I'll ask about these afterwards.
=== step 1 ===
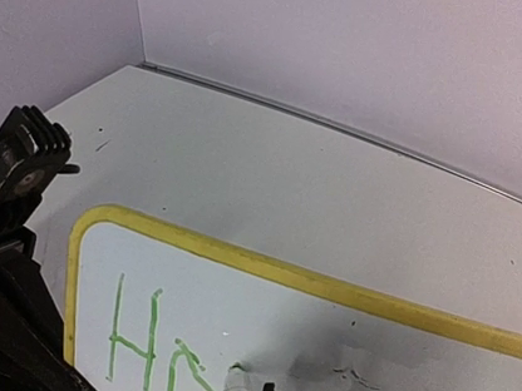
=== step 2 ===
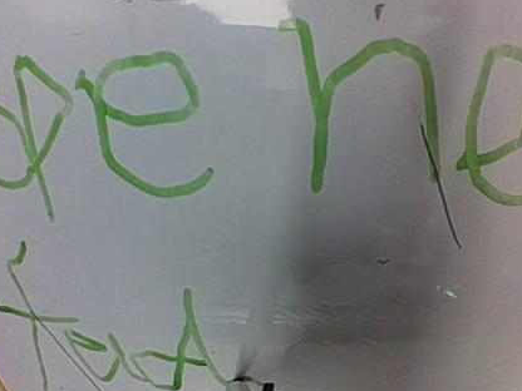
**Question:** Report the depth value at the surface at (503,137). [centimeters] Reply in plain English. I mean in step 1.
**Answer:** About 46.7 centimeters.

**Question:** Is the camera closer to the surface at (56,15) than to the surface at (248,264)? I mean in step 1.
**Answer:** No.

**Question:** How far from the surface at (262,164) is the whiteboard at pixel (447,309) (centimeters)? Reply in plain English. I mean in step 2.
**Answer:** I get 6.8 centimeters.

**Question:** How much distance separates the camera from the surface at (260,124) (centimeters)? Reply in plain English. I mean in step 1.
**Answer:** The surface at (260,124) sits about 56.3 centimeters away.

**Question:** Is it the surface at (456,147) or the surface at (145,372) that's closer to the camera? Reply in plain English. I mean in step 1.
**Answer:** The surface at (145,372), I think.

